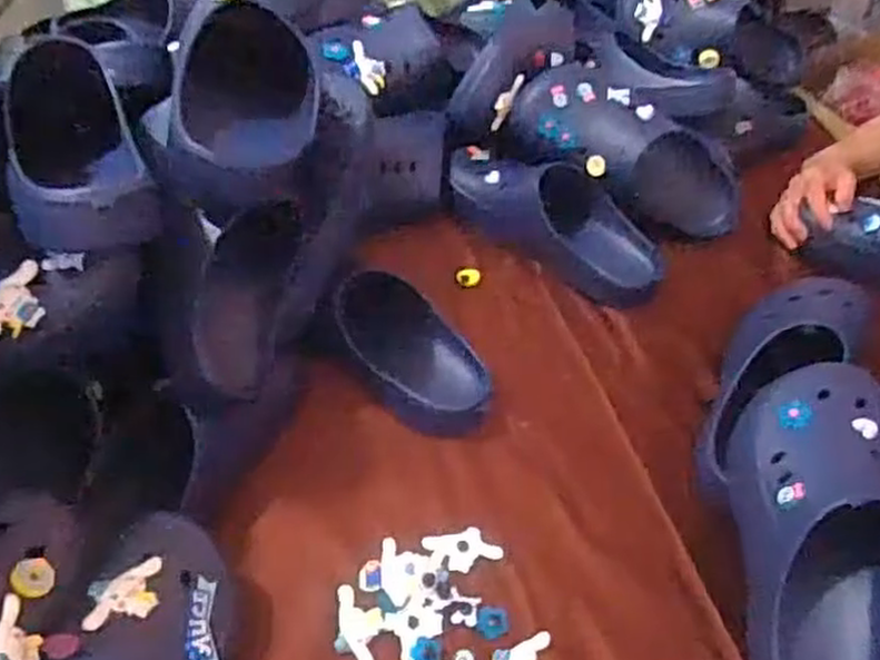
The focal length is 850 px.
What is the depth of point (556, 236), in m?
0.89
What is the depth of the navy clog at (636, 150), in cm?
95.7
